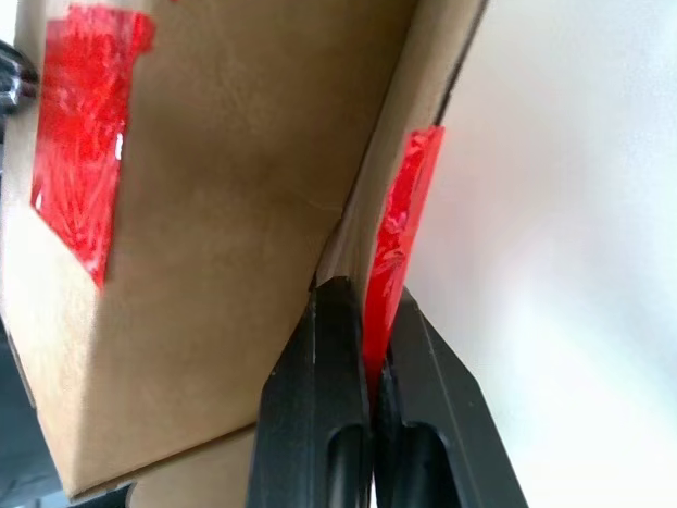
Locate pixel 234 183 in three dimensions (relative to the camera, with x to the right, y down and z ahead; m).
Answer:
(-0.019, -0.013, 0.080)

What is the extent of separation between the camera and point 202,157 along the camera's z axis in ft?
0.238

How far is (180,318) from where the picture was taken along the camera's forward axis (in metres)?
0.087

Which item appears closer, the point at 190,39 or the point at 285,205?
the point at 190,39

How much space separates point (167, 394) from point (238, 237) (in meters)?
0.040

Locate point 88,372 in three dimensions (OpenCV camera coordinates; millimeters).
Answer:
(-47, 22, 81)

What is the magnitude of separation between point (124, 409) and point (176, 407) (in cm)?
1.2

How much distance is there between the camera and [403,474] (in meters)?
0.061

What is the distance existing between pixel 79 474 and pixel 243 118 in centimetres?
8.3

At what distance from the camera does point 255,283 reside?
9.6 centimetres

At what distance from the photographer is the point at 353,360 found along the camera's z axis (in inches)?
2.48

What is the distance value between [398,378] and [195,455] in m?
0.071

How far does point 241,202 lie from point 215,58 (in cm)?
2.7

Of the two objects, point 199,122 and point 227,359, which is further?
point 227,359

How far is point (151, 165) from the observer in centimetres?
6.7

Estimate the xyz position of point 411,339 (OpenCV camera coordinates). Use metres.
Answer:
(0.011, 0.013, 0.066)

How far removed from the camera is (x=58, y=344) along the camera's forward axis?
9.0 cm

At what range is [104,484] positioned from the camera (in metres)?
0.097

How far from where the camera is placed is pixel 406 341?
0.066 metres

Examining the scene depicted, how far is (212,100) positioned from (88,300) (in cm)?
4.2

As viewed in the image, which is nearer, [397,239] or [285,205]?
[397,239]
